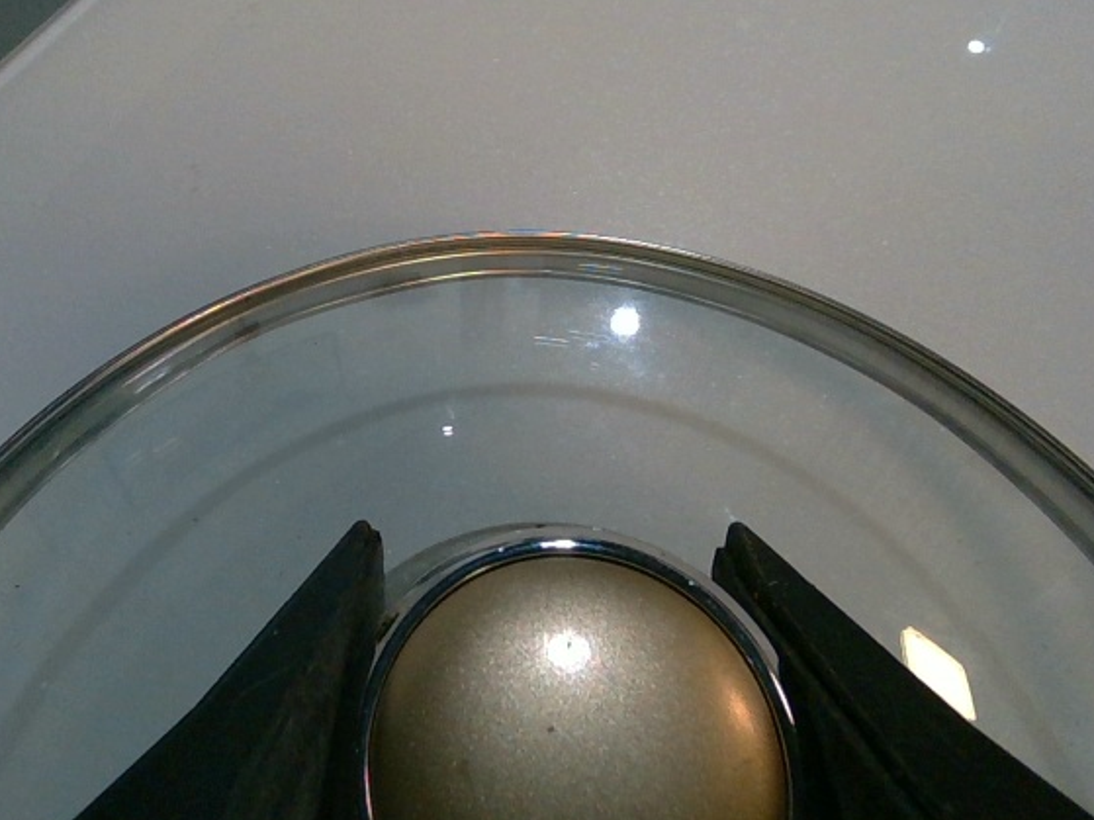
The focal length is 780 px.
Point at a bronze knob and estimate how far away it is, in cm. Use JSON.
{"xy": [574, 707], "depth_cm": 7.4}
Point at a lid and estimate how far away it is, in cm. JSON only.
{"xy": [517, 376], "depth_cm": 19.5}
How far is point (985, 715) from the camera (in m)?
0.153
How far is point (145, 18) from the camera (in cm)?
28.8
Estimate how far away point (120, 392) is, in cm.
15.6
